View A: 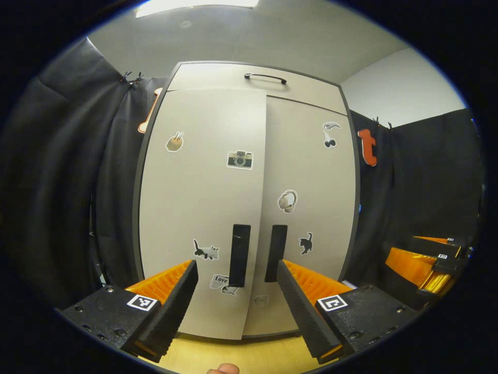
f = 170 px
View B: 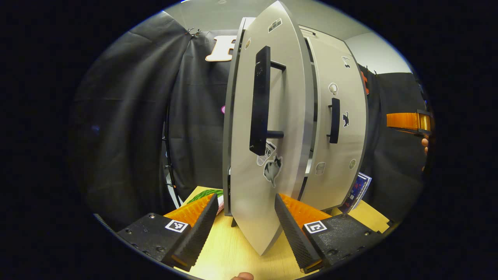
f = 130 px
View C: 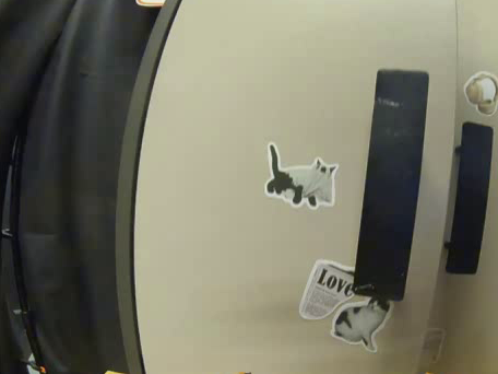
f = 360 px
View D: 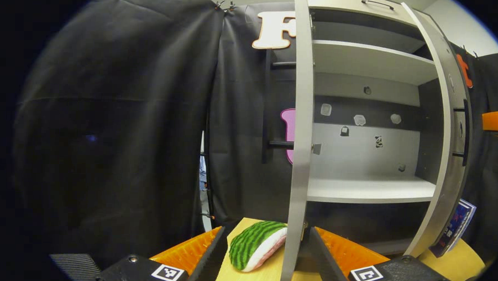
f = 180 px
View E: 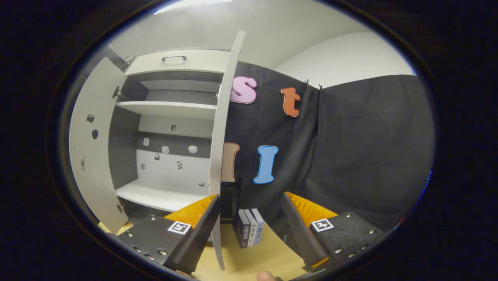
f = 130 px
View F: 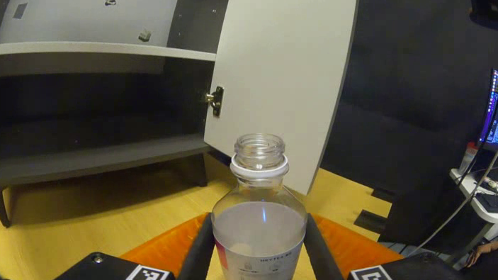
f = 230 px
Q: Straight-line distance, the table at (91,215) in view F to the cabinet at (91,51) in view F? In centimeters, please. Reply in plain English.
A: Around 33.2 cm.
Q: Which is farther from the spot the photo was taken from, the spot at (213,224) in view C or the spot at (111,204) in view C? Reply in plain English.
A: Farther: the spot at (111,204) in view C
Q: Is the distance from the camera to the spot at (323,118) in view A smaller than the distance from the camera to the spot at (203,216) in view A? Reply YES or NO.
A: NO
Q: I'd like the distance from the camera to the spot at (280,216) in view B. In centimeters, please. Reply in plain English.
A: I'd estimate 10.8 cm.
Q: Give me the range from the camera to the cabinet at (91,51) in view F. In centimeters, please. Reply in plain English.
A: Somewhere near 22.2 cm.
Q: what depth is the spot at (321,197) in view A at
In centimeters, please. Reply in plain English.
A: 31.4 cm.
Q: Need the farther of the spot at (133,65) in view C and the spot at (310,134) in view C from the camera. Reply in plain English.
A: My answer is the spot at (133,65) in view C.
